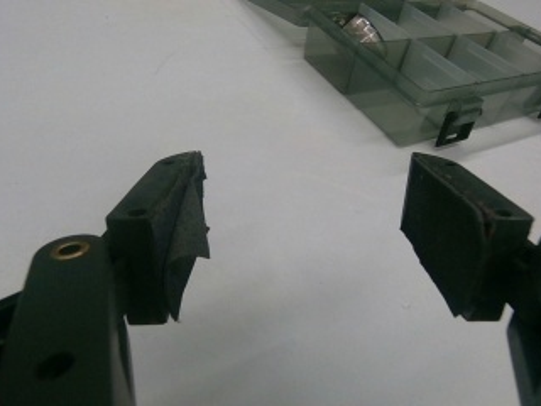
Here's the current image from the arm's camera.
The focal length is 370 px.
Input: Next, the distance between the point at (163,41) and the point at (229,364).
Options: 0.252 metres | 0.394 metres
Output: 0.252 metres
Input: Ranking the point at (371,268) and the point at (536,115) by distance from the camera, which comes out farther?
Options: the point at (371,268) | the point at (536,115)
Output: the point at (536,115)
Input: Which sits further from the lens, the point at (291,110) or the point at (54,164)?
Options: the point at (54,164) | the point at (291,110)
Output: the point at (291,110)
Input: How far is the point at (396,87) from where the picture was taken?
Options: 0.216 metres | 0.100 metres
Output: 0.216 metres
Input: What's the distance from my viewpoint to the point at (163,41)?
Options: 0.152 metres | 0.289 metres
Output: 0.289 metres
